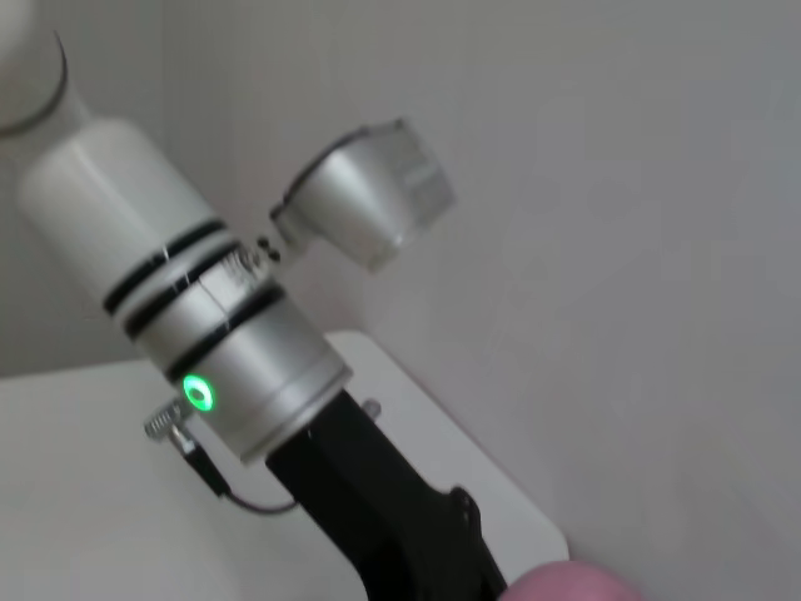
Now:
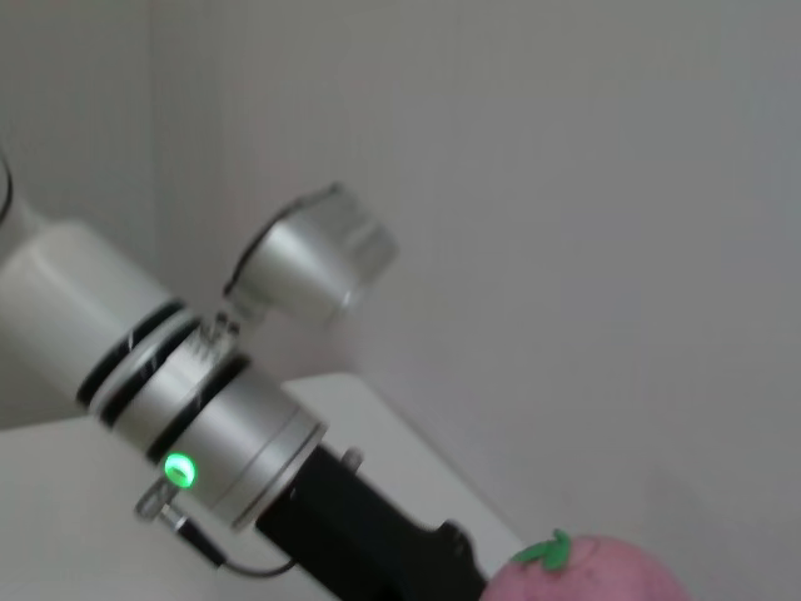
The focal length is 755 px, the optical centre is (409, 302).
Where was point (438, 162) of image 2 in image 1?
[454, 114]
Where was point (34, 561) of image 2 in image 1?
[46, 503]
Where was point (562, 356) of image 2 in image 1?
[576, 311]
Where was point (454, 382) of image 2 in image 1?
[465, 339]
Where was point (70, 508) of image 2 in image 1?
[82, 453]
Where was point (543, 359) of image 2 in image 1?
[557, 315]
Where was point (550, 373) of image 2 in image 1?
[563, 329]
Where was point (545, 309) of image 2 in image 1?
[559, 264]
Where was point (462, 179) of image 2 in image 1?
[478, 132]
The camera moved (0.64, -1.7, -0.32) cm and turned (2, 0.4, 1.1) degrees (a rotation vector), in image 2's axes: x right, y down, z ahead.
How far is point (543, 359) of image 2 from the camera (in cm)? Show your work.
Match in image 1: (557, 315)
Lens distortion: small
Without the rotation = (557, 315) rotated by (-2, -0.4, -1.1) degrees = (552, 339)
Shift in y = 339 - 359 = -20 px
Pixels from centre = 339 - 302 = 37 px
Depth = (focal length * move down - pixels from centre * move ahead) / shift = (755 * (-1.7) - 37 * (-0.32)) / (-20) = (-1283.5 - (-11.84)) / (-20) = -1271.66 / (-20) = 63.6 cm
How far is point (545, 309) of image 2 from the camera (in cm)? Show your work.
Match in image 1: (559, 264)
Lens distortion: small
Without the rotation = (559, 264) rotated by (-2, -0.4, -1.1) degrees = (553, 288)
Shift in y = 288 - 309 = -21 px
Pixels from centre = 288 - 302 = -14 px
Depth = (focal length * move down - pixels from centre * move ahead) / shift = (755 * (-1.7) - (-14) * (-0.32)) / (-21) = (-1283.5 - 4.48) / (-21) = -1287.98 / (-21) = 61.3 cm
